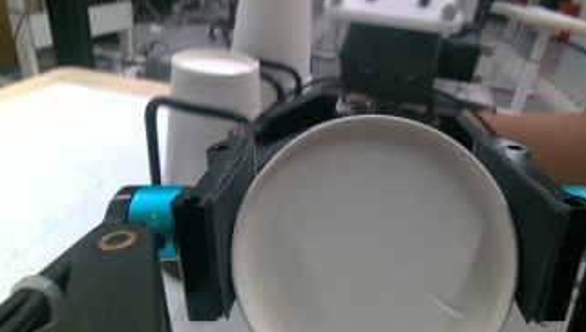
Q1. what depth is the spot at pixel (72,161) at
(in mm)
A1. around 405 mm

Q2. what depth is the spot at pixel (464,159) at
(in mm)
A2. around 82 mm

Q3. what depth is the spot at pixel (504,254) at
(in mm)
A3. around 79 mm

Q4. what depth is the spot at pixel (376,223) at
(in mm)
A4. around 84 mm

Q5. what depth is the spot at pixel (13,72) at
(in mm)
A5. around 2239 mm

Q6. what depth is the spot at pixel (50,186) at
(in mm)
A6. around 365 mm

